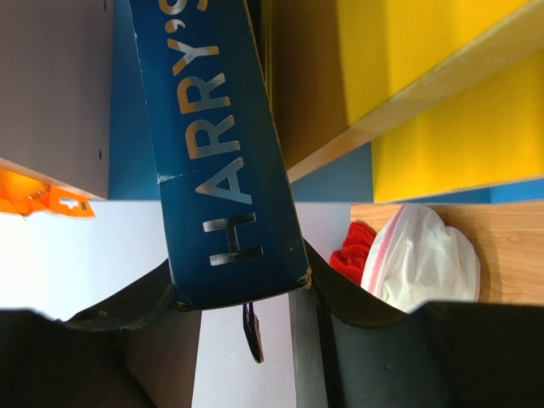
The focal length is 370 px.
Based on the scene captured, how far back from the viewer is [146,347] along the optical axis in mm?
63

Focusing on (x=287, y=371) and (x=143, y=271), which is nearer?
(x=143, y=271)

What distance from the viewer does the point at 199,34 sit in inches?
4.20

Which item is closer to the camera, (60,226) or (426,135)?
(426,135)

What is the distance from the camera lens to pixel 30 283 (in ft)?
2.208

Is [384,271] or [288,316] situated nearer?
[384,271]

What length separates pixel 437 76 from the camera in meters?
0.076

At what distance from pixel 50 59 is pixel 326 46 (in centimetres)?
16.3

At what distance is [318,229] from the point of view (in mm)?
797

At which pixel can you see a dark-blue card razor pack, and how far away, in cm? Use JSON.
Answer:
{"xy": [215, 161], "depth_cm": 9.9}

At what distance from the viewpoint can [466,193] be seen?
0.385 meters

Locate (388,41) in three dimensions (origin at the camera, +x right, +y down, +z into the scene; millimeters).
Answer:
(26, -37, 85)

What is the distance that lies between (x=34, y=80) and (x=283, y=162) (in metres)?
0.152

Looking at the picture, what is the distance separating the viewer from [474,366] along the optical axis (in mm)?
32

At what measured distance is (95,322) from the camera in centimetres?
6.3

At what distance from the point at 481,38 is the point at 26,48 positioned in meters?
0.191

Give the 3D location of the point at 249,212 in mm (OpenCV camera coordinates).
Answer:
(-6, 2, 96)

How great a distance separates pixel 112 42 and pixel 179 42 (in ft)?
0.873
